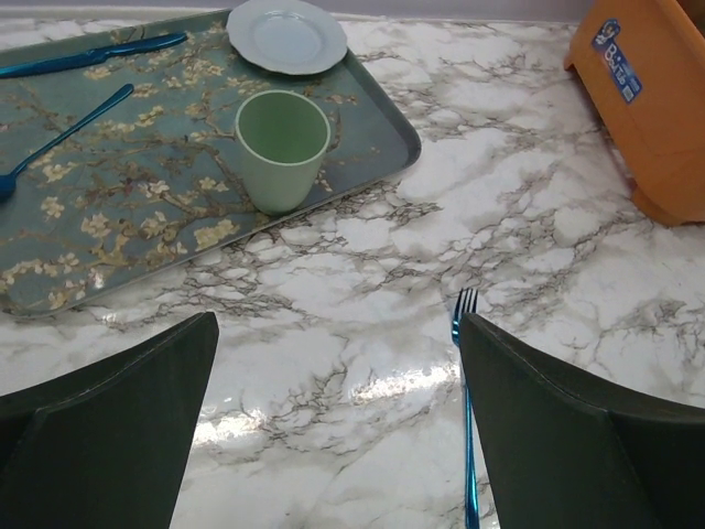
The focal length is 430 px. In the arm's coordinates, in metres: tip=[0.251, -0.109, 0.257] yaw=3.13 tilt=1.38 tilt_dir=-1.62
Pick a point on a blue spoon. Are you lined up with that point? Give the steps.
Blue spoon: pixel (8, 181)
Going straight down, the gripper lands at: (288, 430)
Gap right in the picture: about -0.273 m
Gap up in the picture: about 0.204 m
Picture right, in the arm's axes = (cos(yaw), sin(yaw)) = (cos(3.13), sin(3.13)) = (-1.000, 0.012)
Picture up, in the arm's axes = (-sin(yaw), cos(yaw)) = (-0.012, -1.000)
Move = gap right * picture right + gap up * picture up = -0.273 * (-1.000, 0.012) + 0.204 * (-0.012, -1.000) = (0.271, -0.207) m
Goal = tip + move = (0.251, -0.109) + (0.271, -0.207) = (0.522, -0.316) m
Length of the move = sqrt(0.271^2 + (-0.207)^2) = 0.341 m
Lined up (within 0.02 m)? 0.341 >= 0.02, so no
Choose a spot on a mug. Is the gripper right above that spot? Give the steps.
Mug: pixel (282, 129)
Going straight down, the gripper lands at: (288, 430)
Gap right in the picture: about -0.031 m
Gap up in the picture: about 0.247 m
Picture right, in the arm's axes = (cos(yaw), sin(yaw)) = (cos(3.13), sin(3.13)) = (-1.000, 0.012)
Picture up, in the arm's axes = (-sin(yaw), cos(yaw)) = (-0.012, -1.000)
Move = gap right * picture right + gap up * picture up = -0.031 * (-1.000, 0.012) + 0.247 * (-0.012, -1.000) = (0.028, -0.247) m
Goal = tip + move = (0.251, -0.109) + (0.028, -0.247) = (0.279, -0.356) m
Length of the move = sqrt(0.028^2 + (-0.247)^2) = 0.249 m
Lined up (within 0.02 m)? 0.249 >= 0.02, so no
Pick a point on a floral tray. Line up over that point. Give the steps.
Floral tray: pixel (140, 193)
Going straight down, the gripper lands at: (288, 430)
Gap right in the picture: about -0.161 m
Gap up in the picture: about 0.212 m
Picture right, in the arm's axes = (cos(yaw), sin(yaw)) = (cos(3.13), sin(3.13)) = (-1.000, 0.012)
Picture up, in the arm's axes = (-sin(yaw), cos(yaw)) = (-0.012, -1.000)
Move = gap right * picture right + gap up * picture up = -0.161 * (-1.000, 0.012) + 0.212 * (-0.012, -1.000) = (0.158, -0.214) m
Goal = tip + move = (0.251, -0.109) + (0.158, -0.214) = (0.409, -0.323) m
Length of the move = sqrt(0.158^2 + (-0.214)^2) = 0.266 m
Already lined up (within 0.02 m)? 0.266 >= 0.02, so no
